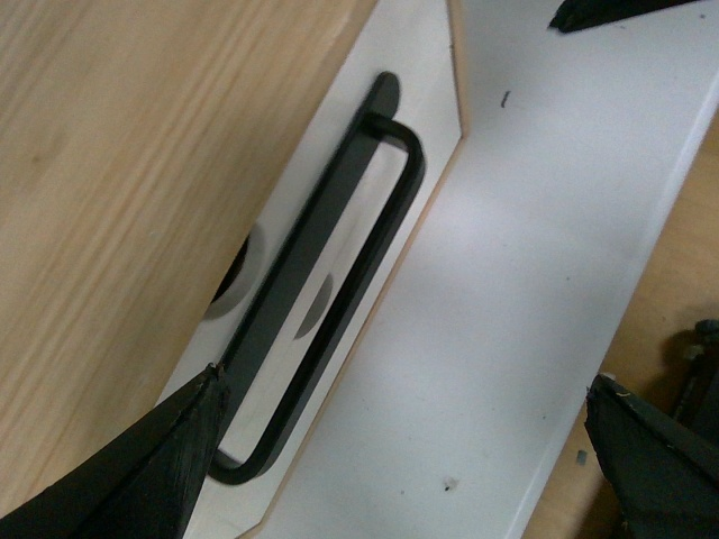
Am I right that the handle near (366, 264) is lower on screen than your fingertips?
no

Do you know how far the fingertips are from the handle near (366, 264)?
3.2 in

